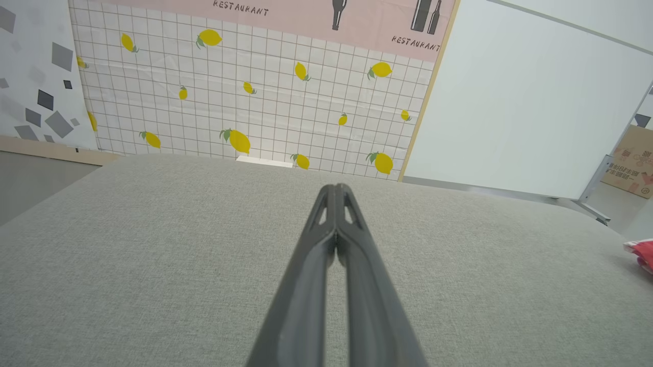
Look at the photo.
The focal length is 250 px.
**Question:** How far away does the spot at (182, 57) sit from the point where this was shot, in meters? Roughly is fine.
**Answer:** 0.83 meters

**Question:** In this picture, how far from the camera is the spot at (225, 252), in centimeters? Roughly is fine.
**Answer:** 27 centimeters

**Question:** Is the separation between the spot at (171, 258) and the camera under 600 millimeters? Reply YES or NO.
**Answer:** YES

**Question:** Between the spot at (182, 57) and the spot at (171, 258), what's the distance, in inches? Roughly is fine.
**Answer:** 32 inches

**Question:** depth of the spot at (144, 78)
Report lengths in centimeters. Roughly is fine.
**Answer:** 86 centimeters

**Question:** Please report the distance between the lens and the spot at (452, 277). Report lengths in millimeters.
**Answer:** 293 millimeters

